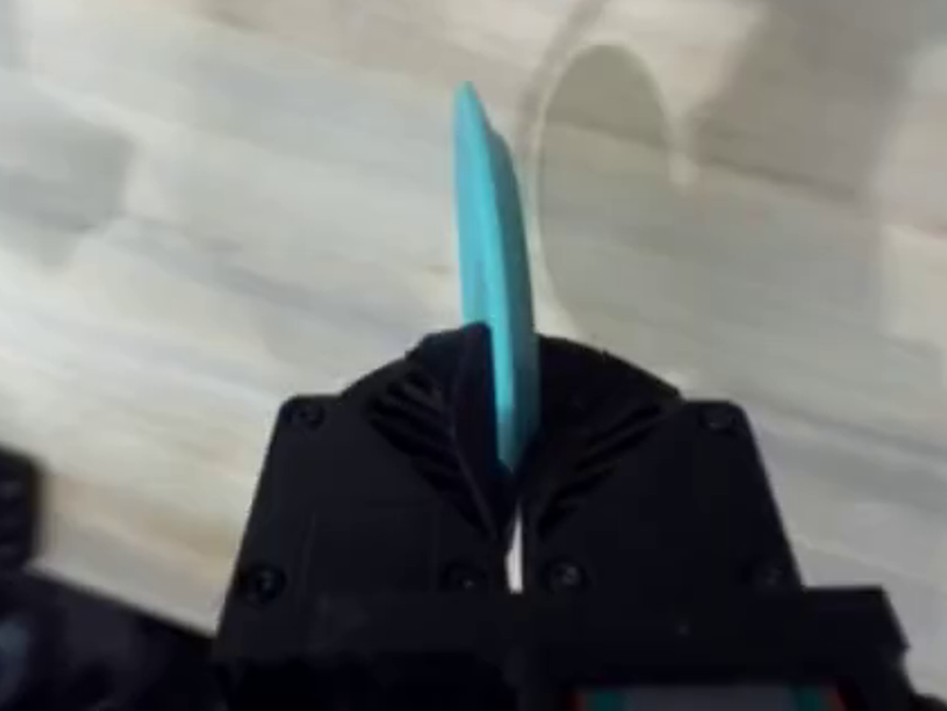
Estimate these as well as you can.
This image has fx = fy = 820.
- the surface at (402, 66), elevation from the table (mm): 0
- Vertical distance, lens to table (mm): 327
